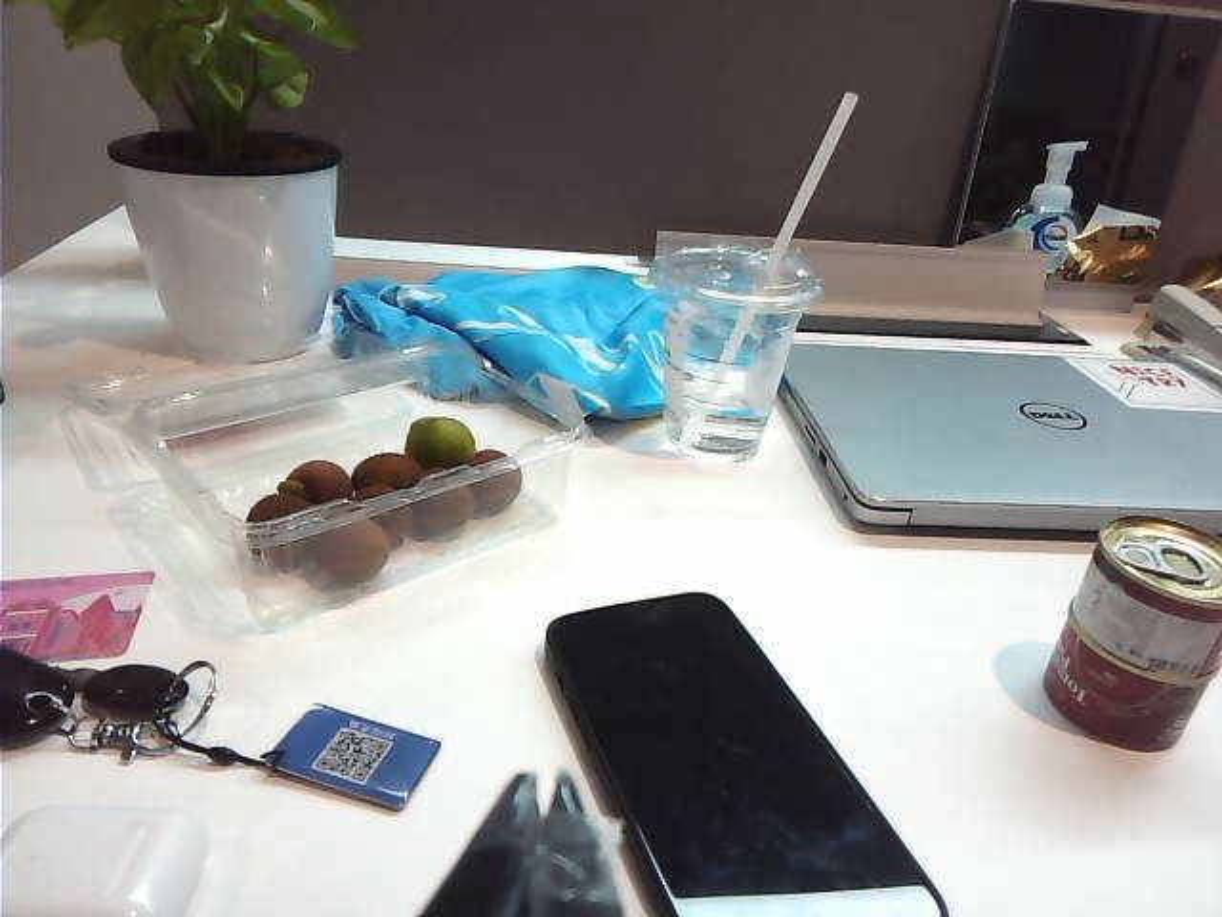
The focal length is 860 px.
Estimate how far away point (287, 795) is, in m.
0.281
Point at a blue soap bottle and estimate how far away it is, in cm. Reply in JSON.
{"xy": [1051, 218], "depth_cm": 82.4}
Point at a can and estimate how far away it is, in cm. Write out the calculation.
Position in the image: (1138, 648)
Edges: (1104, 738), (1187, 528)
Span in pixels = √((1187 - 1104)² + (738 - 528)²) = 226 px
Actual span ≈ 8.7 cm
Distance = focal length · actual span / span in pixels = 860 · 8.7 / 226 = 33.1 cm
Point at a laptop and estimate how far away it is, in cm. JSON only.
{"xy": [927, 438], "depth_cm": 51.2}
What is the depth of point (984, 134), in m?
0.780
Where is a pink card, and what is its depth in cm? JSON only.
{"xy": [58, 616], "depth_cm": 34.4}
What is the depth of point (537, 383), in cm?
52.8
